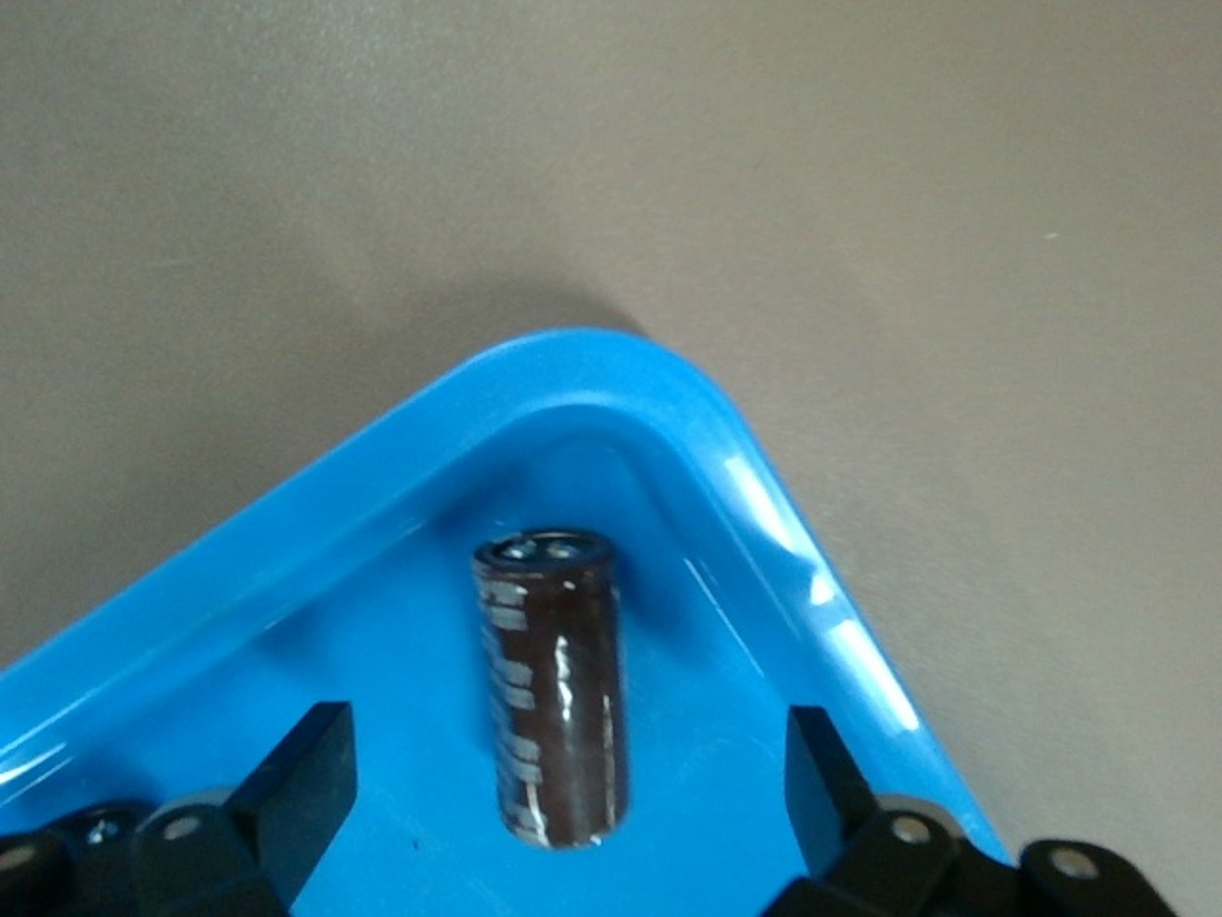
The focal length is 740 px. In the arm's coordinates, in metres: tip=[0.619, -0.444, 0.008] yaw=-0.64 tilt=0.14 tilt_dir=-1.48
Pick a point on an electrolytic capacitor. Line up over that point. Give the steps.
Electrolytic capacitor: pixel (554, 688)
Where the gripper would land: (570, 746)
Error right in the picture: about -0.003 m
Error up in the picture: about 0.022 m
Picture right, in the arm's axes = (cos(yaw), sin(yaw)) = (cos(-0.64), sin(-0.64)) = (0.802, -0.597)
Picture up, in the arm's axes = (-sin(yaw), cos(yaw)) = (0.597, 0.802)
Move = error right * picture right + error up * picture up = -0.003 * (0.802, -0.597) + 0.022 * (0.597, 0.802) = (0.011, 0.019) m
Target = tip + move = (0.619, -0.444) + (0.011, 0.019) = (0.630, -0.425) m
Length of the move = sqrt(0.011^2 + 0.019^2) = 0.022 m
Lined up before the move (within 0.02 m)? 0.022 >= 0.02, so no
